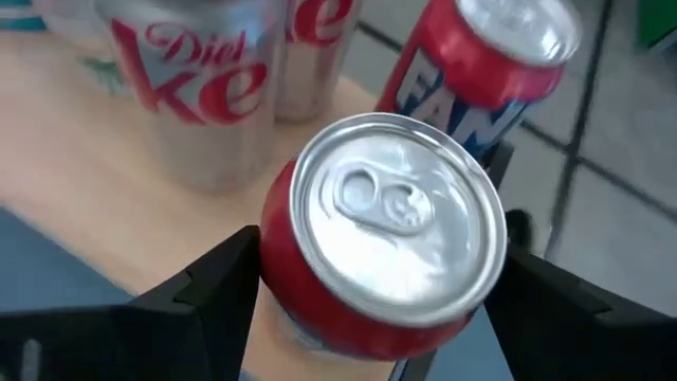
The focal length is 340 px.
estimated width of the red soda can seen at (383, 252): 6 centimeters.
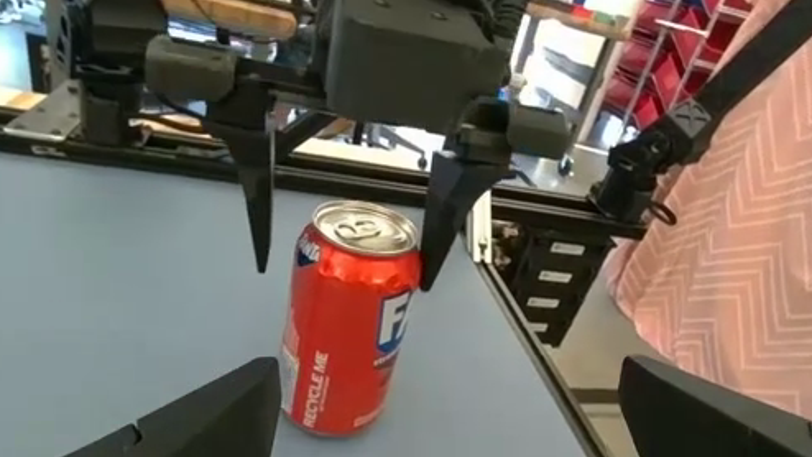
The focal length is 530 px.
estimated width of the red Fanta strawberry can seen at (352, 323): 6 centimeters.
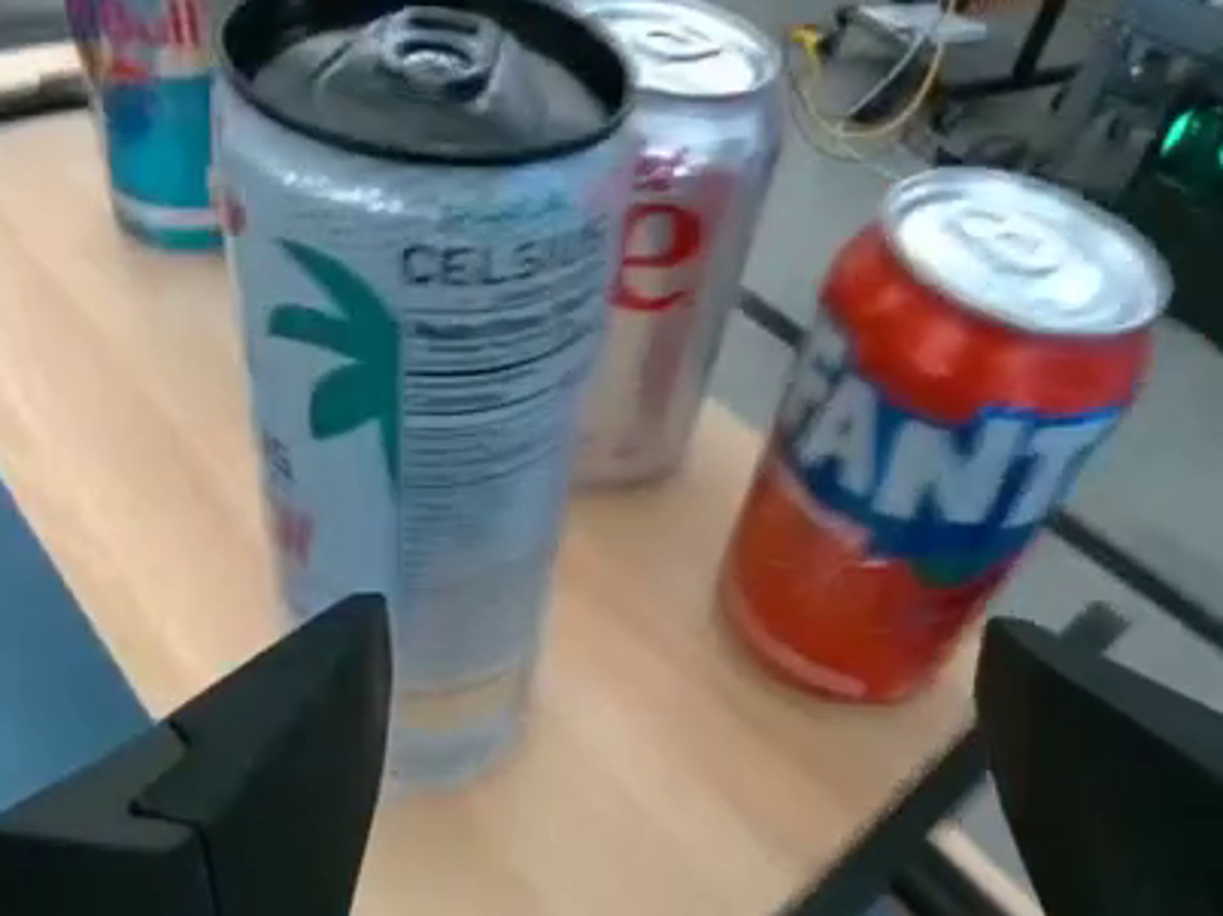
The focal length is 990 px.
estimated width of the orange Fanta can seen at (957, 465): 6 centimeters.
